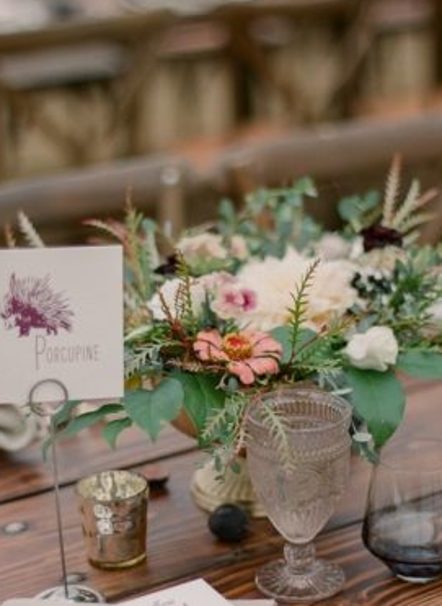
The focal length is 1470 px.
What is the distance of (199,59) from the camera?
4.46 m

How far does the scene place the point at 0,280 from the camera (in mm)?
1312

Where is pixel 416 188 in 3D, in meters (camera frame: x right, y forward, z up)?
(0.21, 1.58, 0.12)

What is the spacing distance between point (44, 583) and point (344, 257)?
18.7 inches

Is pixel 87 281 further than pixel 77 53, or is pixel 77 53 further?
pixel 77 53

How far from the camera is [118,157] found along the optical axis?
411cm

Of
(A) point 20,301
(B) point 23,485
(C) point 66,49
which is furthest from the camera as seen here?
(C) point 66,49

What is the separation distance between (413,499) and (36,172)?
316cm

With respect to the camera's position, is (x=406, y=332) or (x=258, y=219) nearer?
(x=406, y=332)

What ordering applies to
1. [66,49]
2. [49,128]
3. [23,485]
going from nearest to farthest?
[23,485]
[49,128]
[66,49]

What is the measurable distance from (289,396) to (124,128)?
2.86m

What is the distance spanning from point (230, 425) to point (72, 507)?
0.30 meters

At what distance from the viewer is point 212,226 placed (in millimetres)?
1645

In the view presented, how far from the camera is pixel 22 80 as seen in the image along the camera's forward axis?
13.8 feet

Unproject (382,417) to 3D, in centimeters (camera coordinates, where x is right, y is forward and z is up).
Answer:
(15, 132, -10)

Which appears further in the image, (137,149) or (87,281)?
(137,149)

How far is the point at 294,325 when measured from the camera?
1349 millimetres

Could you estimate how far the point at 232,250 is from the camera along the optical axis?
5.14ft

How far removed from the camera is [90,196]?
2.14 m

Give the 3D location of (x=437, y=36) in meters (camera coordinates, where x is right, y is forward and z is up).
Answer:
(0.69, 4.64, 0.84)

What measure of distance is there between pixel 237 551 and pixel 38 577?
0.19m

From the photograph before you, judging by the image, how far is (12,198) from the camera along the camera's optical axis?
6.84 feet

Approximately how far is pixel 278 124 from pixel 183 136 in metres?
0.44
